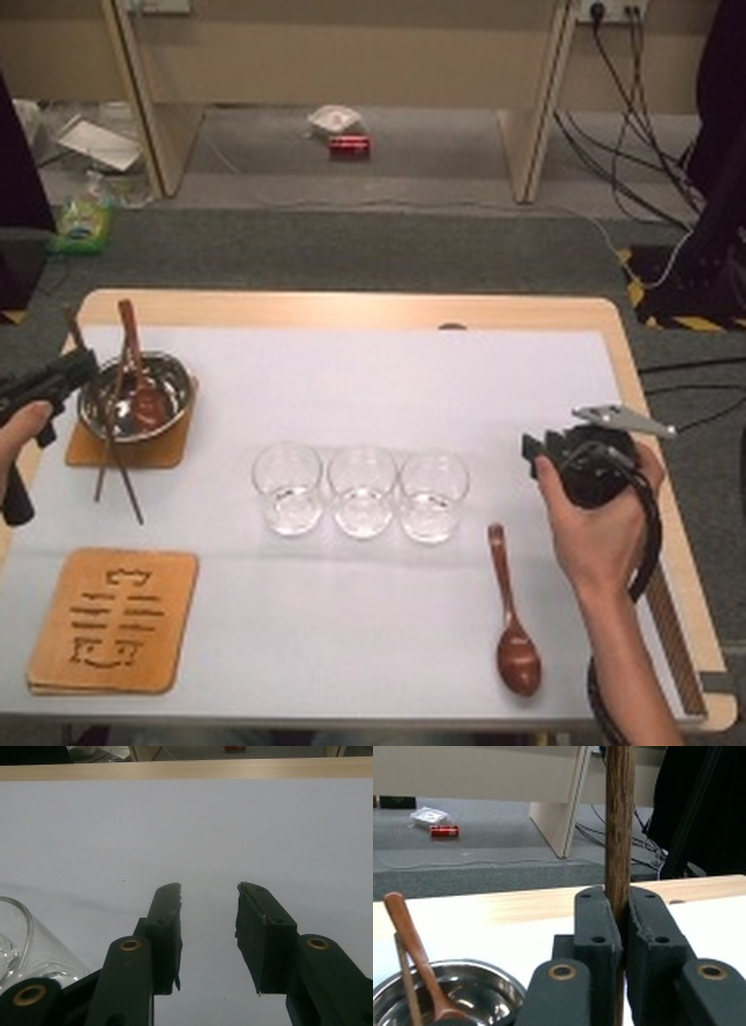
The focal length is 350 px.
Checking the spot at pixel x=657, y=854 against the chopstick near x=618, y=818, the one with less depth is the chopstick near x=618, y=818.
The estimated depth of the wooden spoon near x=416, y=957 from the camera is 31 centimetres.
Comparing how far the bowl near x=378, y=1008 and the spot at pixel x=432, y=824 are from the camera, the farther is the spot at pixel x=432, y=824.
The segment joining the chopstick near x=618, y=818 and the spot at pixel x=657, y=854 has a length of 229 centimetres.
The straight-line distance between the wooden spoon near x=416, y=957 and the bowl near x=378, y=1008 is 5 centimetres.
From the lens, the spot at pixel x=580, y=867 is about 200 centimetres away.
